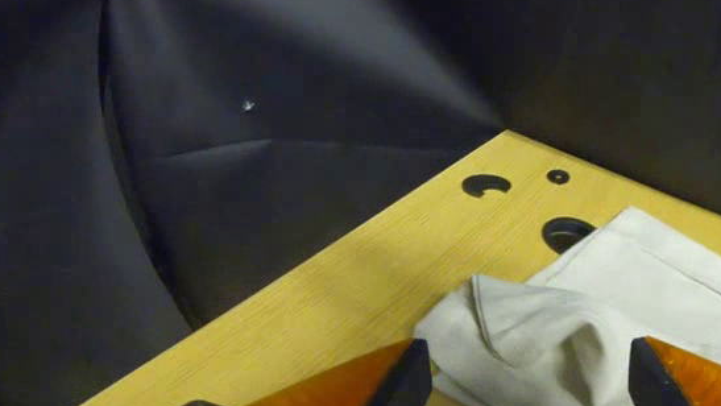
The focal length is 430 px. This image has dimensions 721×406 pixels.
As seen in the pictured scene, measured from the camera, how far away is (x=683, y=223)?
0.302 meters

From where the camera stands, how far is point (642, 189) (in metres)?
0.349

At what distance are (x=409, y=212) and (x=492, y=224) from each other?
6.9cm

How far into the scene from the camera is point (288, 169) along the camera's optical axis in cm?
54.1

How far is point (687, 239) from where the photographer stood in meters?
0.280

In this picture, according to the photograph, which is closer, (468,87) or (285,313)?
(285,313)

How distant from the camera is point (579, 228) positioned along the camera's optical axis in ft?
1.040

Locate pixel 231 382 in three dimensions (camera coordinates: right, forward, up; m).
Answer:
(-0.088, 0.224, -0.117)

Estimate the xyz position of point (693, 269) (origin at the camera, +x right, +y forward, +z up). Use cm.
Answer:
(25.5, 25.4, -7.1)

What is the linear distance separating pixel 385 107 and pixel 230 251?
1.079ft

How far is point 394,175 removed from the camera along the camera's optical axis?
0.523 meters

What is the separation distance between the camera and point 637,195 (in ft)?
1.126

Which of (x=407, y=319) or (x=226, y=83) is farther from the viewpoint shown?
(x=226, y=83)

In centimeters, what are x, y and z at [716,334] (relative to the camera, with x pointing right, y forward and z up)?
(22.9, 20.2, -11.7)

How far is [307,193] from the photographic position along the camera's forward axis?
553 mm

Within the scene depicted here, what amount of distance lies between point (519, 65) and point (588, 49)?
0.077 m

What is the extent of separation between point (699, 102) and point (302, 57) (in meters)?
0.411

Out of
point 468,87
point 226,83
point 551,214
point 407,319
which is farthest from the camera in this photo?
point 226,83

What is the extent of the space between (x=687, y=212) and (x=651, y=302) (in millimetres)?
147

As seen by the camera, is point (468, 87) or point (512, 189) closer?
point (512, 189)

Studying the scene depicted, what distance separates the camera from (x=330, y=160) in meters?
0.528

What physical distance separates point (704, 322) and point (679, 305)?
25mm

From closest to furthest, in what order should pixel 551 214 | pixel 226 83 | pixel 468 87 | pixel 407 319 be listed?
1. pixel 407 319
2. pixel 551 214
3. pixel 468 87
4. pixel 226 83
